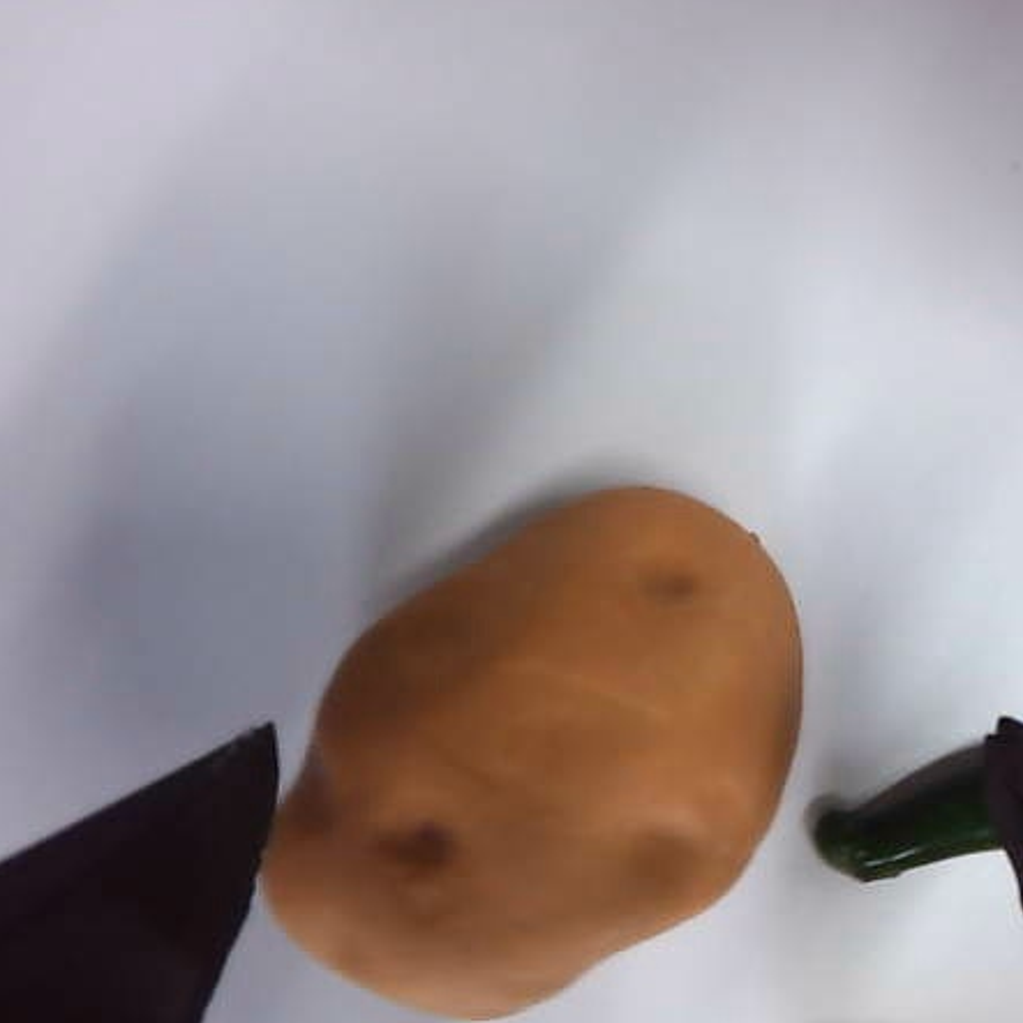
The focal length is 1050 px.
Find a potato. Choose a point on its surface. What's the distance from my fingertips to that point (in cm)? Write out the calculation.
Where the fingertips would meet: pixel (635, 758), depth ~ 13.3 cm
Potato: pixel (539, 749), depth ~ 14.2 cm
Forward = object depth - fingertip depth = 14.2 - 13.3 = 0.9 cm
Right of the fingertips ~ -1.3 cm
Down from the fingertips ~ 0.1 cm
Straight-line distance = sqrt(forward**2 + right**2 + down**2) = sqrt(0.9**2 + (-1.3)**2 + 0.1**2) = 1.6 cm
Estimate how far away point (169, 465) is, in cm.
21.1
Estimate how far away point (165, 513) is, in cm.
21.0
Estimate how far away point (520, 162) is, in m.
0.209
